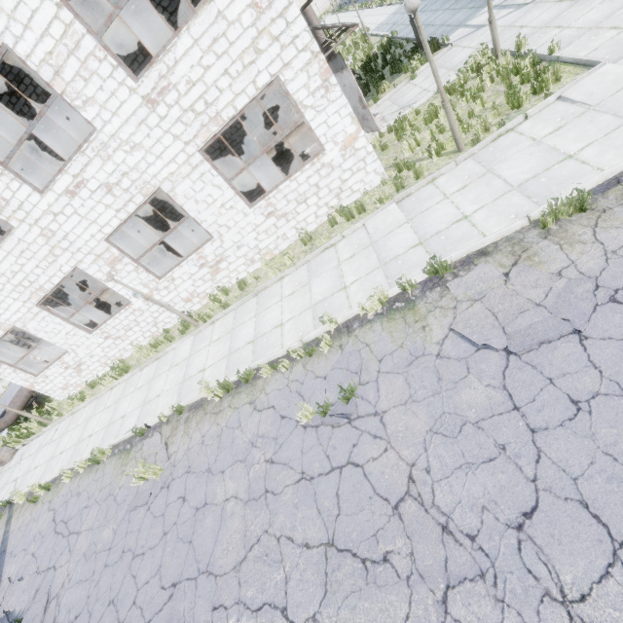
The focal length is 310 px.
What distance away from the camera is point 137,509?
24.3ft

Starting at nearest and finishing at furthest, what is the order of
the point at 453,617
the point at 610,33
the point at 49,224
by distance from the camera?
the point at 453,617 → the point at 610,33 → the point at 49,224

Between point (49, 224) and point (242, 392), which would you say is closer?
point (242, 392)

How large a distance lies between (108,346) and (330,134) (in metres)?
12.3

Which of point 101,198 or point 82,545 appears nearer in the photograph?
point 82,545

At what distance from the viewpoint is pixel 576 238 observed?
489 cm

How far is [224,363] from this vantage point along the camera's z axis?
891 cm

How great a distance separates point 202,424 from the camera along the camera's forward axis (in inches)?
308

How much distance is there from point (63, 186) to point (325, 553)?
11.1m

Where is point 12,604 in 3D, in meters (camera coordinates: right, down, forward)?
(-7.79, 7.63, 8.10)

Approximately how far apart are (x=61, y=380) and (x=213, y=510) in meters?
13.3

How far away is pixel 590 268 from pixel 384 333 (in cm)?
321

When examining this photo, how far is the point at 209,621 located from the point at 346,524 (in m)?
2.73

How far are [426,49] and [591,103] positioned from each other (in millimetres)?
3511

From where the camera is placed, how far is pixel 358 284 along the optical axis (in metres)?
7.40

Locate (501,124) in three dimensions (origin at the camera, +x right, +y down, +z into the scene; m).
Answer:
(4.57, -4.50, 7.47)

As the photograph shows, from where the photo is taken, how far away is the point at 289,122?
16406 mm

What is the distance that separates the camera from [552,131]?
21.5ft

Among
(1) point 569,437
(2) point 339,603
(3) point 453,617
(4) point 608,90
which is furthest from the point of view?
(4) point 608,90

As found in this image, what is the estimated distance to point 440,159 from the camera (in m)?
8.42

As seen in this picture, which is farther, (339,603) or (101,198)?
(101,198)

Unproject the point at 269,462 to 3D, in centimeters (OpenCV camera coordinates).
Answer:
(-80, 287, 591)

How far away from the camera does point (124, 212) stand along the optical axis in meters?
9.62
